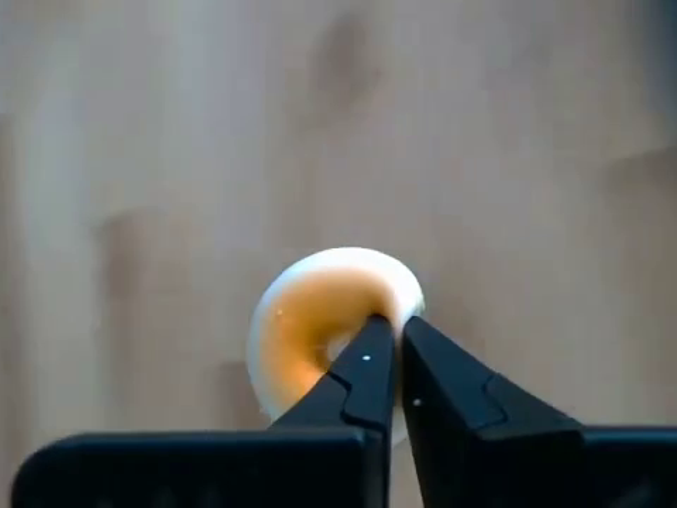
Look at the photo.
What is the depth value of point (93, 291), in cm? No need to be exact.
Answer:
about 19 centimetres
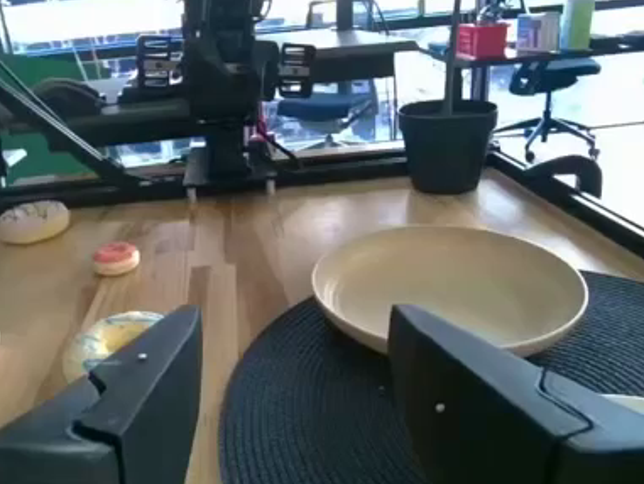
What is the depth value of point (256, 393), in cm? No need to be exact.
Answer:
about 36 centimetres
